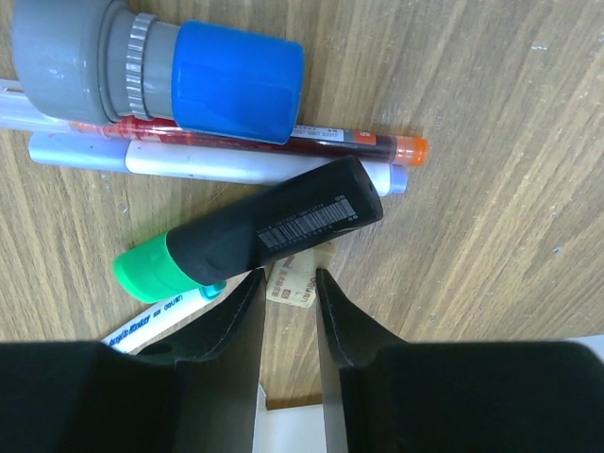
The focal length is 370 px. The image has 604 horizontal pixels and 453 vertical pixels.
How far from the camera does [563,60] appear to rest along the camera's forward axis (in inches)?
4.42

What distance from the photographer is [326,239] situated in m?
0.121

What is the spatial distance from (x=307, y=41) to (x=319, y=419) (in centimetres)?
19.5

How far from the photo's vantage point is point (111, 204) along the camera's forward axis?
0.140 m

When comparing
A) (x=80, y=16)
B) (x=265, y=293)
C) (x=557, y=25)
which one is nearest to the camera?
(x=80, y=16)

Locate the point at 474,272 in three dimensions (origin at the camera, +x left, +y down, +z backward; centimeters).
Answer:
(-7.7, 2.0, -16.7)

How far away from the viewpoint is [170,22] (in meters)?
0.104

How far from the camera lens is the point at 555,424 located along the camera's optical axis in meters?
0.030

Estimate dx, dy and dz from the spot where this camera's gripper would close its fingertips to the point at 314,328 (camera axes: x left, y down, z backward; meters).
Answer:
(-0.011, 0.031, -0.039)

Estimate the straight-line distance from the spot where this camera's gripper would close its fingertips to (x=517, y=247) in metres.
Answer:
0.099

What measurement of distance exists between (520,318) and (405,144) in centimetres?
12.5

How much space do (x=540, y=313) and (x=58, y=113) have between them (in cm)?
21.6

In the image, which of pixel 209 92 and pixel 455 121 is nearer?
pixel 209 92

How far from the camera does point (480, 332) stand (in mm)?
194

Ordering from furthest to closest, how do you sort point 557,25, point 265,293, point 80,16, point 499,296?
point 499,296
point 265,293
point 557,25
point 80,16

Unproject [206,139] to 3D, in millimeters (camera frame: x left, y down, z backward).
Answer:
(31, -28, -116)

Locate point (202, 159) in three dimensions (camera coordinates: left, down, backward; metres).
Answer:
(0.033, -0.022, -0.119)

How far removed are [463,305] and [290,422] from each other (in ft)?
0.391

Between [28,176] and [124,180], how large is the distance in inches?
1.34

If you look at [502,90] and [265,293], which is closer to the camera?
[502,90]

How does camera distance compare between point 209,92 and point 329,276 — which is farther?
point 329,276

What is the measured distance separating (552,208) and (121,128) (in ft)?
0.525

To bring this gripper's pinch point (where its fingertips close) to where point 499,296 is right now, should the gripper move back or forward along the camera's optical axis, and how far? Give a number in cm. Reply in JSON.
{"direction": "forward", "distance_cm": 2.8}

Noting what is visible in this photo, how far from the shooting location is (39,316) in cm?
17.9

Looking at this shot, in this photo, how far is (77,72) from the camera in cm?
8.2

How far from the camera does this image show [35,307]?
17.4 cm

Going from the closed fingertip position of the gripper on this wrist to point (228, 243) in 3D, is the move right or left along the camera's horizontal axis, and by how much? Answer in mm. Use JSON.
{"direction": "left", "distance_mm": 19}
